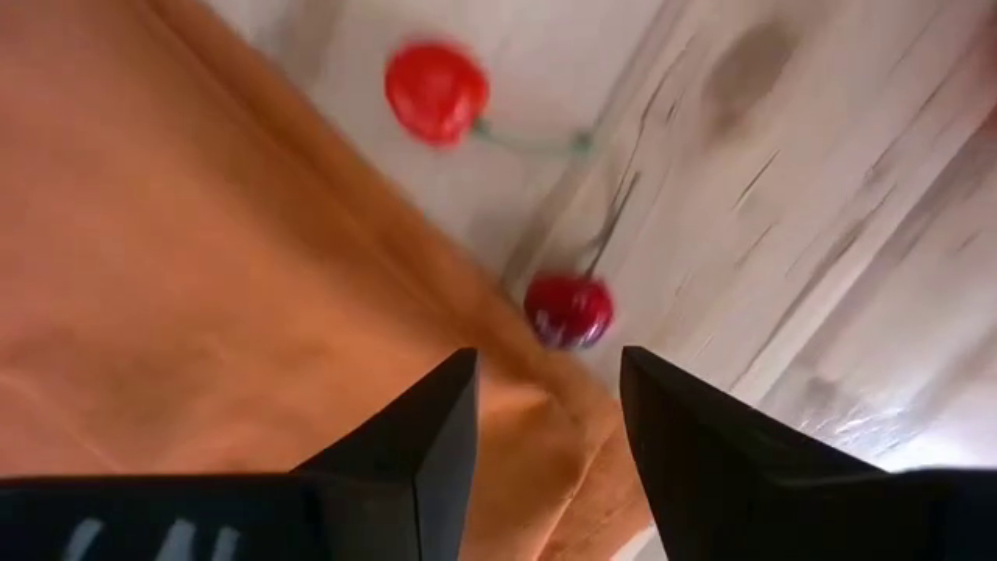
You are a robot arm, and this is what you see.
Q: Give me the fingertip distance to the red cherry at <433, 78>.
A: 0.071 m
